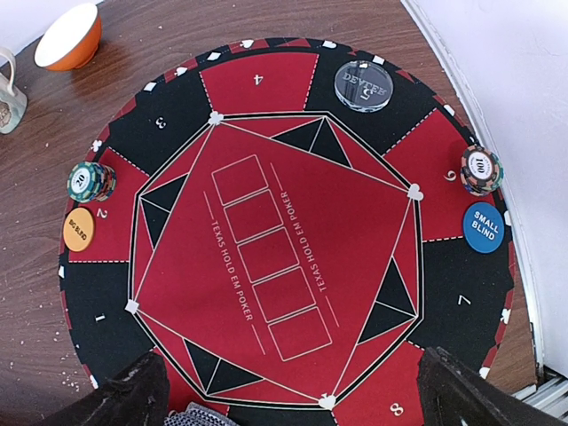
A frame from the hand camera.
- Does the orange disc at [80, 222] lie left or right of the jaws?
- Left
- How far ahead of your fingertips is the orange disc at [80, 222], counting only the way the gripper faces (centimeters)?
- 18.7 cm
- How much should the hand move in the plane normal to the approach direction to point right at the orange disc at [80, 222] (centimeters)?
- Left 23.0 cm and down 3.5 cm
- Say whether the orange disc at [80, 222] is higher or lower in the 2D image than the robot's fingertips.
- Higher
